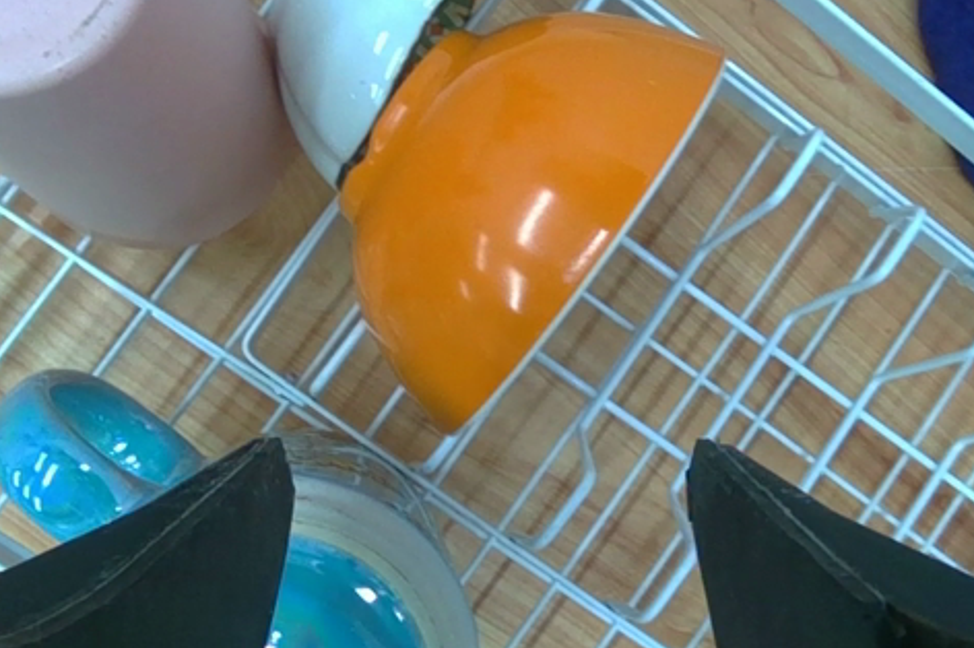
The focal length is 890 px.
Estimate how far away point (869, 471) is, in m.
0.355
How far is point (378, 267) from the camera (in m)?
0.206
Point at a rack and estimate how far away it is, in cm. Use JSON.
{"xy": [923, 442], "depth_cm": 35.9}
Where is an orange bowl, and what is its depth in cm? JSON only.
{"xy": [539, 118], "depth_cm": 18.5}
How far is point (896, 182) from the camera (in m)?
0.357
